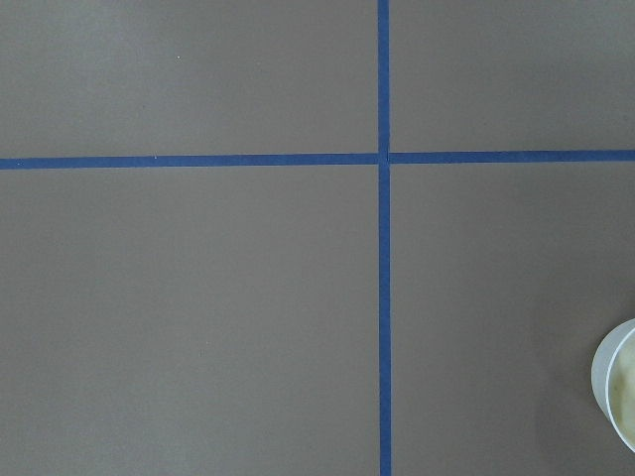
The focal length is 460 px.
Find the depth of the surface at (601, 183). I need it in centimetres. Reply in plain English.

Roughly 40.2 cm.

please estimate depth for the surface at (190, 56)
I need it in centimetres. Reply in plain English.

About 43.4 cm from the camera.

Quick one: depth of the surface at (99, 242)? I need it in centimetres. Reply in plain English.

The depth is 43.8 cm.

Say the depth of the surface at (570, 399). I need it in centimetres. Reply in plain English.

Around 40.2 cm.

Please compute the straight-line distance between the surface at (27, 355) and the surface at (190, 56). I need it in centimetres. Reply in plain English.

Around 32.5 cm.

